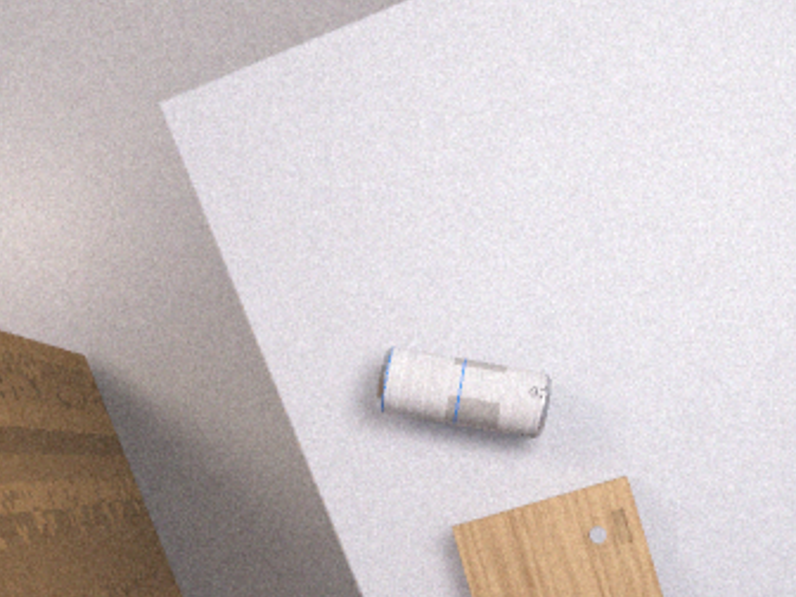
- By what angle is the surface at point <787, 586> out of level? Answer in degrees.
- 0°.
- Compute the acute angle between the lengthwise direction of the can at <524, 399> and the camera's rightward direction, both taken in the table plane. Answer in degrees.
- 10°.
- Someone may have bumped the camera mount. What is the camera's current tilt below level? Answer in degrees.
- 81°.
